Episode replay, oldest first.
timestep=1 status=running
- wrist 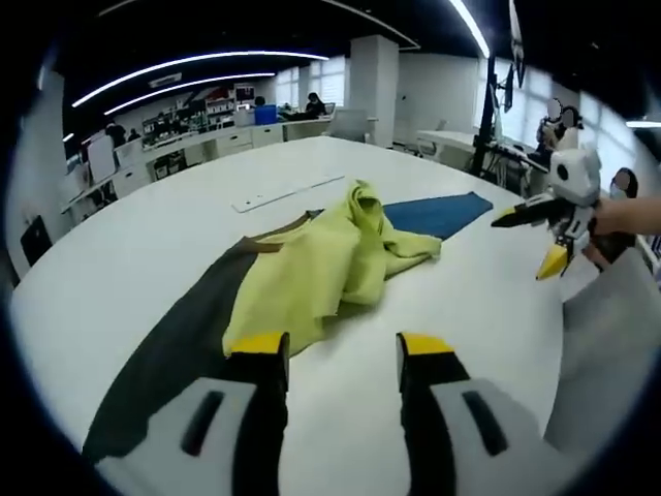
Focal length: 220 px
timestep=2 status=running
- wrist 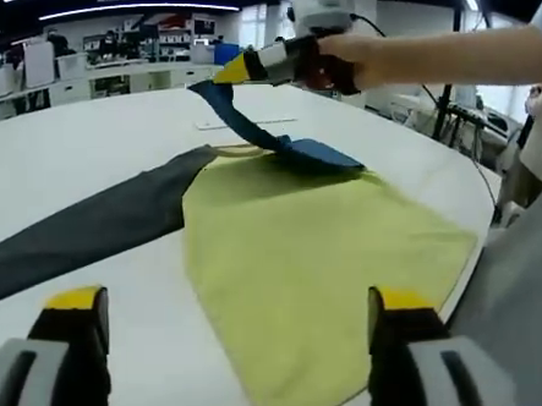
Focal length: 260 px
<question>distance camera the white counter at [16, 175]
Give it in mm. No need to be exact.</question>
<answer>Approx. 313 mm</answer>
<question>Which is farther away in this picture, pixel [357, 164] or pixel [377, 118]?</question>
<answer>Pixel [377, 118]</answer>
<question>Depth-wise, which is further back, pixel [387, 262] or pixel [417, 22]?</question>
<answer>Pixel [417, 22]</answer>
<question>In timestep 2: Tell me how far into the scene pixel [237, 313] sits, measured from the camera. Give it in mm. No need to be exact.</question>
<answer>Approx. 199 mm</answer>
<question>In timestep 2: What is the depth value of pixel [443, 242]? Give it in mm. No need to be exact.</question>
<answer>Approx. 297 mm</answer>
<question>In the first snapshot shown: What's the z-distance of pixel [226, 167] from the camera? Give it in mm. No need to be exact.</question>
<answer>Approx. 660 mm</answer>
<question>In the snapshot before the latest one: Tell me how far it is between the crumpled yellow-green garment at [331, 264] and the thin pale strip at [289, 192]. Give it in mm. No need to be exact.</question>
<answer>Approx. 317 mm</answer>
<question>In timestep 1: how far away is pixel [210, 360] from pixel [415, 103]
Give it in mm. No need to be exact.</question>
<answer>Approx. 5234 mm</answer>
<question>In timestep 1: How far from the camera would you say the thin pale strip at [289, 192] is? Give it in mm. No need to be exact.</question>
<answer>Approx. 464 mm</answer>
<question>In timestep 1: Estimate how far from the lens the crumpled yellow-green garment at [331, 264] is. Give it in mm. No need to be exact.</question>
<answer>Approx. 194 mm</answer>
